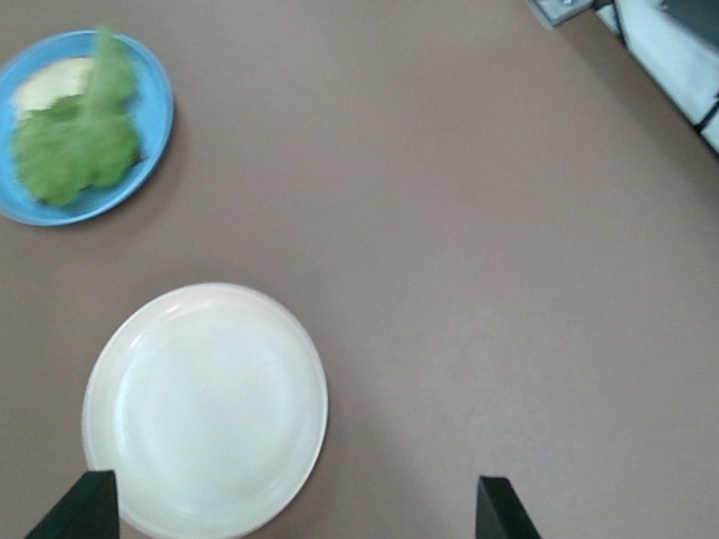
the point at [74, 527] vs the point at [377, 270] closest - The point at [74, 527]
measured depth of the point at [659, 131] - 20.3 in
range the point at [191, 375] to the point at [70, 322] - 5.1 in
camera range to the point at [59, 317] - 21.0 in
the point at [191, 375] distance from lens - 19.7 in
